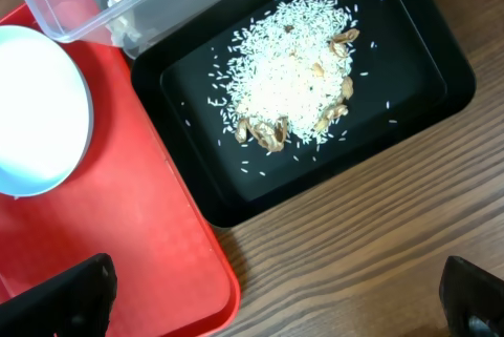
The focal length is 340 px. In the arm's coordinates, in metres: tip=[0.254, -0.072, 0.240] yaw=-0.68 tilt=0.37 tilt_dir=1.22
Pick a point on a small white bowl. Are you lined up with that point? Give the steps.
Small white bowl: pixel (19, 101)
Spot straight below the gripper: (311, 163)
Error right in the image ≈ -0.332 m
Error up in the image ≈ 0.064 m
Image right, in the arm's axes = (cos(yaw), sin(yaw)) = (cos(-0.68), sin(-0.68)) = (0.778, -0.629)
Image up, in the arm's axes = (-sin(yaw), cos(yaw)) = (0.629, 0.778)
Move = error right × image right + error up × image up = -0.332 × (0.778, -0.629) + 0.064 × (0.629, 0.778) = (-0.218, 0.259) m
New position = tip + move = (0.254, -0.072) + (-0.218, 0.259) = (0.036, 0.187) m
Distance to move = √((-0.218)² + 0.259²) = 0.339 m
Lined up (within 0.02 m)? 0.339 ≥ 0.02, so no
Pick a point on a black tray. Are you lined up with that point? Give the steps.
Black tray: pixel (419, 79)
Spot straight below the gripper: (311, 163)
Error right in the image ≈ 0.101 m
Error up in the image ≈ 0.080 m
Image right, in the arm's axes = (cos(yaw), sin(yaw)) = (cos(-0.68), sin(-0.68)) = (0.778, -0.629)
Image up, in the arm's axes = (-sin(yaw), cos(yaw)) = (0.629, 0.778)
Move = error right × image right + error up × image up = 0.101 × (0.778, -0.629) + 0.080 × (0.629, 0.778) = (0.129, -0.001) m
New position = tip + move = (0.254, -0.072) + (0.129, -0.001) = (0.383, -0.073) m
Distance to move = √(0.129² + (-0.001)²) = 0.129 m
Lined up (within 0.02 m)? 0.129 ≥ 0.02, so no
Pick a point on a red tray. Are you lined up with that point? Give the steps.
Red tray: pixel (121, 212)
Spot straight below the gripper: (311, 163)
Error right in the image ≈ -0.213 m
Error up in the image ≈ -0.061 m
Image right, in the arm's axes = (cos(yaw), sin(yaw)) = (cos(-0.68), sin(-0.68)) = (0.778, -0.629)
Image up, in the arm's axes = (-sin(yaw), cos(yaw)) = (0.629, 0.778)
Move = error right × image right + error up × image up = -0.213 × (0.778, -0.629) + (-0.061) × (0.629, 0.778) = (-0.204, 0.087) m
New position = tip + move = (0.254, -0.072) + (-0.204, 0.087) = (0.050, 0.015) m
Distance to move = √((-0.204)² + 0.087²) = 0.222 m
Lined up (within 0.02 m)? 0.222 ≥ 0.02, so no
